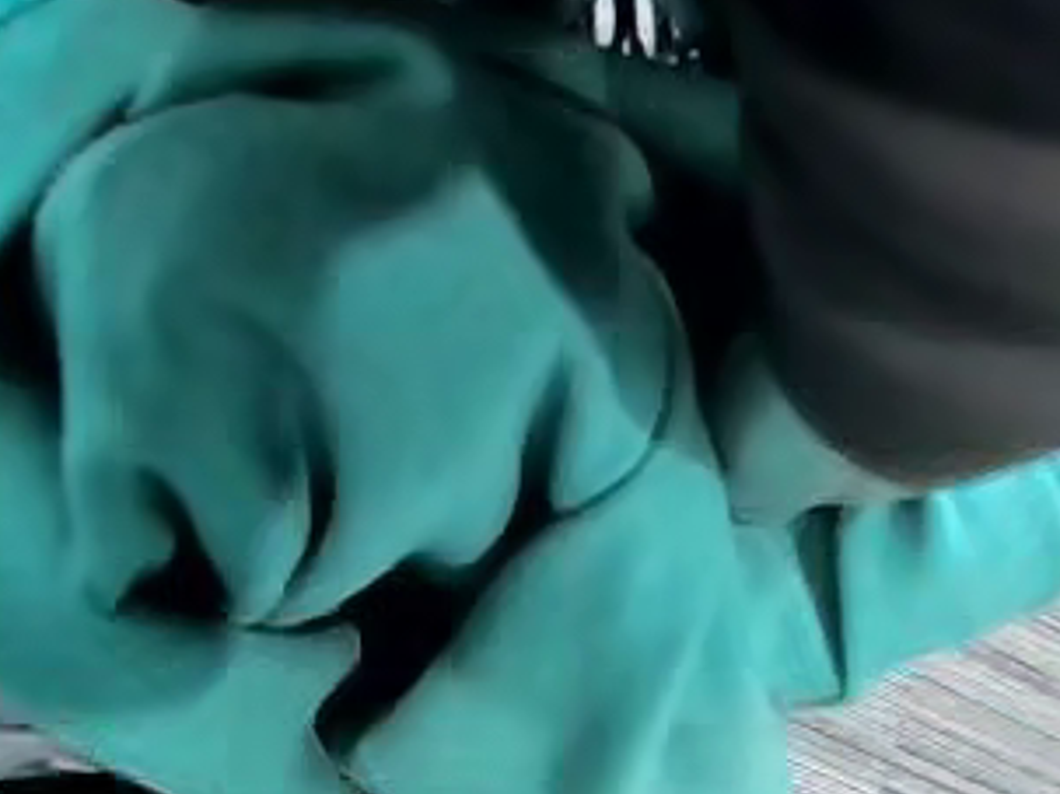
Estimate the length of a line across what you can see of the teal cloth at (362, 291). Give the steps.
Physical span ≈ 6.7 cm
Opposite edges: (95, 758), (513, 30)
Span in the image = √((513 − 95)² + (758 − 30)²) = 839 px
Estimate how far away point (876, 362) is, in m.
0.081
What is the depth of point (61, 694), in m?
0.082
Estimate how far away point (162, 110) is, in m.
0.075
